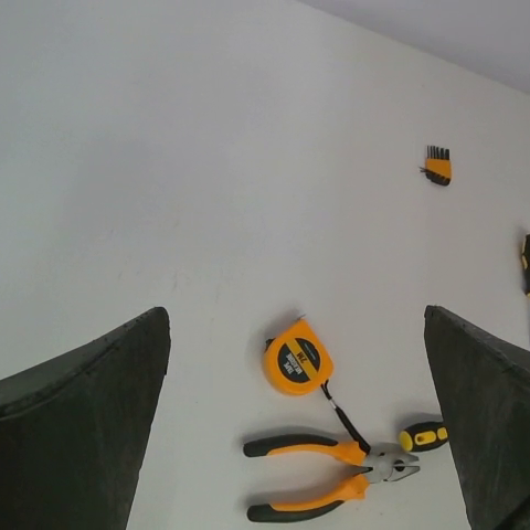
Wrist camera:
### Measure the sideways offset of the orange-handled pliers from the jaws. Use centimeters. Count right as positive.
8.1

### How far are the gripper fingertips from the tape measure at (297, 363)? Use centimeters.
25.0

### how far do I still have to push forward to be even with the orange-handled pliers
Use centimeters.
2.7

